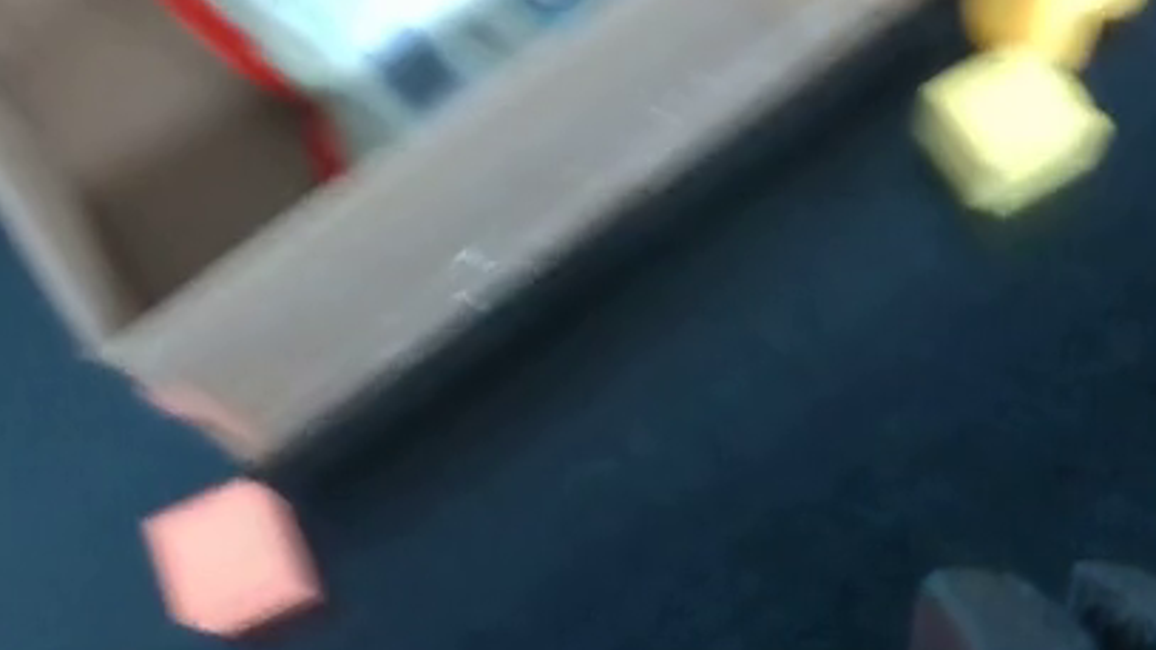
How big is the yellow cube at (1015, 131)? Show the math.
Actual span ≈ 5.3 cm
Edges: (966, 62), (1057, 189)
Span in pixels = √((1057 − 966)² + (189 − 62)²) = 156 px
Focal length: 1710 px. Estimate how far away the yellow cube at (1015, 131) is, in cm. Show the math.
Depth = focal length × actual span / span in pixels = 1710 × 5.3 / 156 = 58.1 cm
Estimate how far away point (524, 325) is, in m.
0.60
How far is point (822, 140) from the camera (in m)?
0.60
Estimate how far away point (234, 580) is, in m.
0.56
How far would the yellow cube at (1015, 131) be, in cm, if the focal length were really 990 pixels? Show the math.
Depth = focal length × actual span / span in pixels = 990 × 5.3 / 156 = 33.6 cm
